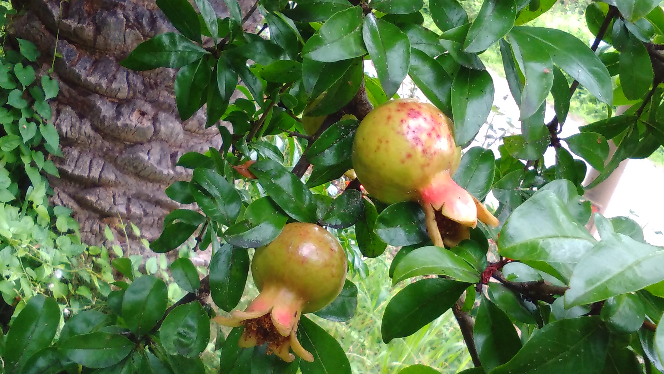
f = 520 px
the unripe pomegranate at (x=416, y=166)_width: 0.046 meters.
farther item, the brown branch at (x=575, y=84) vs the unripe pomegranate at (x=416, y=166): The brown branch.
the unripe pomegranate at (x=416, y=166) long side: 0.074 meters.
